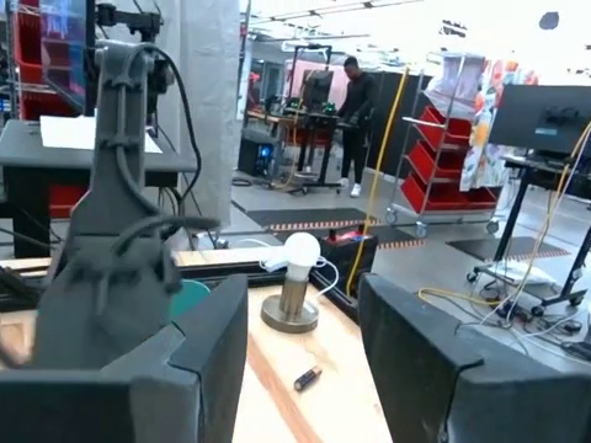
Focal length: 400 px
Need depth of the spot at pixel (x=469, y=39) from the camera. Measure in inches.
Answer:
177.8
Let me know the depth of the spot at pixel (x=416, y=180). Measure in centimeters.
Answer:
423.7
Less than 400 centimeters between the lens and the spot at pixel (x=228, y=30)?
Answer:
yes
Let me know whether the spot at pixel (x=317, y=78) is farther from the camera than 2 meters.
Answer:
yes
